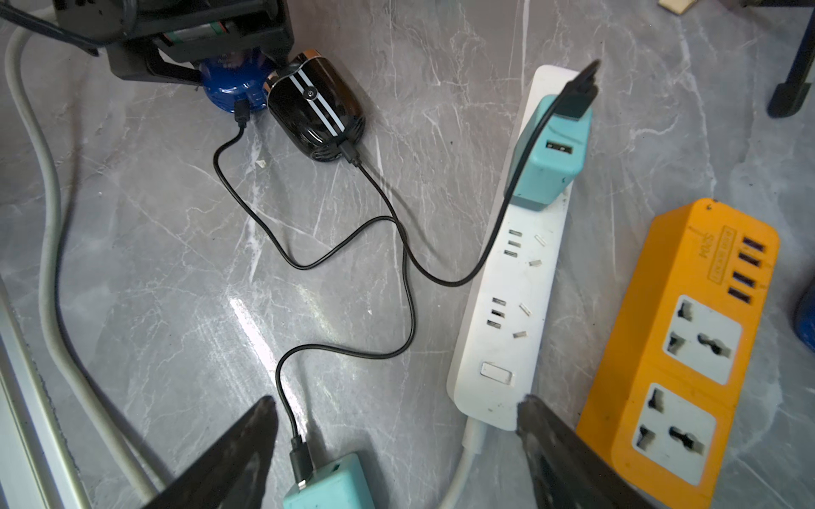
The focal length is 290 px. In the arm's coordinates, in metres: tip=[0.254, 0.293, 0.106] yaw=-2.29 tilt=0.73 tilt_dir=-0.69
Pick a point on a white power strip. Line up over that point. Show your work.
White power strip: at (490, 375)
Spot straight below the gripper: (404, 372)
Gap right in the image: about 0.049 m
Gap up in the image: about 0.002 m
Image right, in the arm's axes = (cos(yaw), sin(yaw)) = (cos(-2.29), sin(-2.29)) = (-0.659, -0.752)
Image up, in the arm's axes = (-sin(yaw), cos(yaw)) = (0.752, -0.659)
Move = gap right * image right + gap up * image up = 0.049 * (-0.659, -0.752) + 0.002 * (0.752, -0.659) = (-0.031, -0.038) m
Goal = tip + move = (0.254, 0.293) + (-0.031, -0.038) = (0.223, 0.255) m
Length of the move = sqrt((-0.031)^2 + (-0.038)^2) = 0.049 m
Lined up before moving (within 0.02 m)? 0.049 >= 0.02, so no
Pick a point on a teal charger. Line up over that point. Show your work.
Teal charger: at (556, 161)
Spot straight below the gripper: (404, 372)
Gap right in the image: about 0.074 m
Gap up in the image: about 0.096 m
Image right, in the arm's axes = (cos(yaw), sin(yaw)) = (cos(-2.29), sin(-2.29)) = (-0.659, -0.752)
Image up, in the arm's axes = (-sin(yaw), cos(yaw)) = (0.752, -0.659)
Move = gap right * image right + gap up * image up = 0.074 * (-0.659, -0.752) + 0.096 * (0.752, -0.659) = (0.023, -0.119) m
Goal = tip + move = (0.254, 0.293) + (0.023, -0.119) = (0.277, 0.174) m
Length of the move = sqrt(0.023^2 + (-0.119)^2) = 0.121 m
Lined up before moving (within 0.02 m)? 0.121 >= 0.02, so no
